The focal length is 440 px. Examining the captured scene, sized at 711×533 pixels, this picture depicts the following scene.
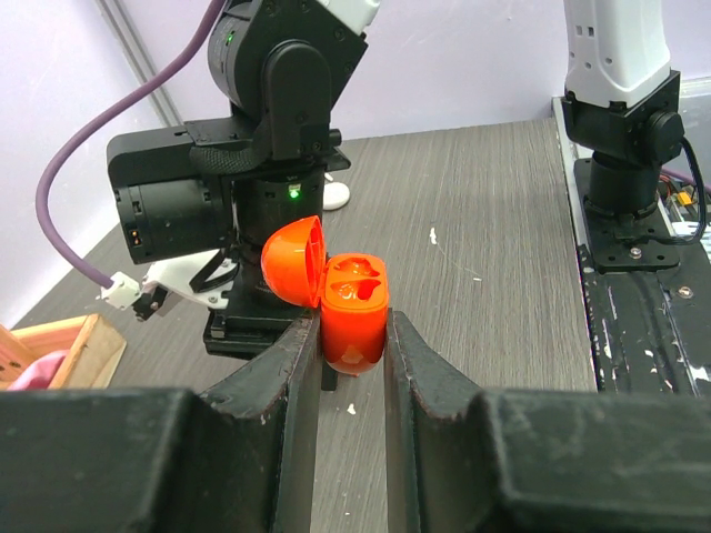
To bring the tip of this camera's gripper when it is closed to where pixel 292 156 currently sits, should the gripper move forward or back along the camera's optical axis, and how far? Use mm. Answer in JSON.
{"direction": "forward", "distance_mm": 75}

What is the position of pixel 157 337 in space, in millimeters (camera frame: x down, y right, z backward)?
(80, -229, -500)

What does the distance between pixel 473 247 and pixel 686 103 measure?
39.9 cm

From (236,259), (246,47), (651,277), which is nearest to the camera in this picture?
(246,47)

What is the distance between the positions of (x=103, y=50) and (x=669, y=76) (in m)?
0.841

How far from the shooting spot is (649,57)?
0.339 meters

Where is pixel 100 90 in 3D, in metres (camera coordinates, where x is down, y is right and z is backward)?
(-0.311, -0.446, -0.753)

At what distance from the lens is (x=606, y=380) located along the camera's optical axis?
1.096 ft

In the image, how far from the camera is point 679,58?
615 millimetres

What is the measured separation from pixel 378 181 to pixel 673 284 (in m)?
0.387

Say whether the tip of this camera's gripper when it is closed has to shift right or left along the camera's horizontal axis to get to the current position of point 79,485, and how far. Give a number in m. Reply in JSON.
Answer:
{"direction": "left", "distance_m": 0.017}

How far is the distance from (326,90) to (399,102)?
587mm

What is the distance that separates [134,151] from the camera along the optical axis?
0.709 ft

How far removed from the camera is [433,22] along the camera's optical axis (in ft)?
2.185

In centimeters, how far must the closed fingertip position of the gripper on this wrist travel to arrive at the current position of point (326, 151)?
11.7

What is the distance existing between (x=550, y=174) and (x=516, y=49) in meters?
0.249

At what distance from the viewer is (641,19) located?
0.323m

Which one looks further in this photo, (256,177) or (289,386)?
(256,177)

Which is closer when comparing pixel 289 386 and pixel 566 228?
pixel 289 386

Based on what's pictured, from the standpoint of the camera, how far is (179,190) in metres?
0.230

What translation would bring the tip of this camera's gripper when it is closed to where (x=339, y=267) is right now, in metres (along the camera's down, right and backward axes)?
(-0.017, -0.003, -0.004)

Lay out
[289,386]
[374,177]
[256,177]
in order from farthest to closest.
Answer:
1. [374,177]
2. [256,177]
3. [289,386]

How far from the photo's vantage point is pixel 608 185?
43.1 centimetres

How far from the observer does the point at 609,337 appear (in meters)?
0.361

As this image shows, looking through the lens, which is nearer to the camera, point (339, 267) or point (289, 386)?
point (289, 386)

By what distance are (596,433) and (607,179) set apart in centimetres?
46.9

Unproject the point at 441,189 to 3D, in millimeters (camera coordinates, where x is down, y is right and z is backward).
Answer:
(-106, 116, -587)
